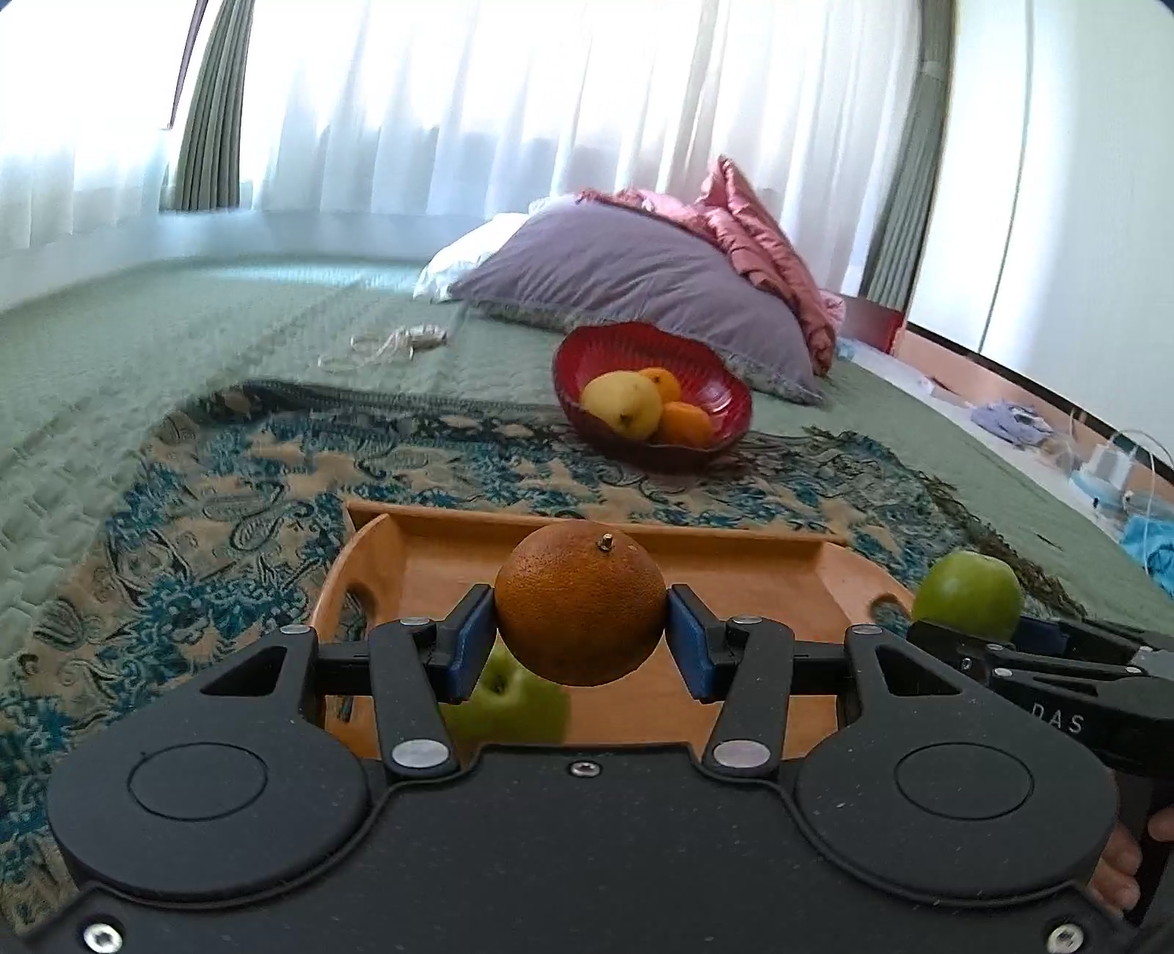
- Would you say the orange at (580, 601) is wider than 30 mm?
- Yes
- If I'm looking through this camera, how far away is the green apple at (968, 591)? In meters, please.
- 0.190 m
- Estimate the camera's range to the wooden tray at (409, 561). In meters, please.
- 0.315 m
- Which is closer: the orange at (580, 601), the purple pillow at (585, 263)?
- The orange
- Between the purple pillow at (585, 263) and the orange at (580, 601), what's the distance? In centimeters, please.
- 88.2 cm
